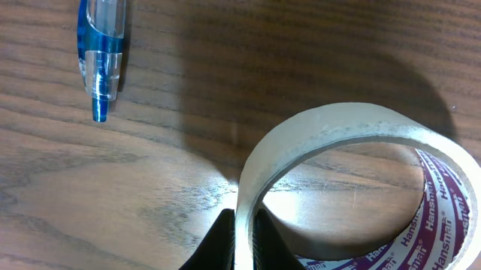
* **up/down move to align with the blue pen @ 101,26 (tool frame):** up by 6.9 cm
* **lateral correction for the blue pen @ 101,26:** left
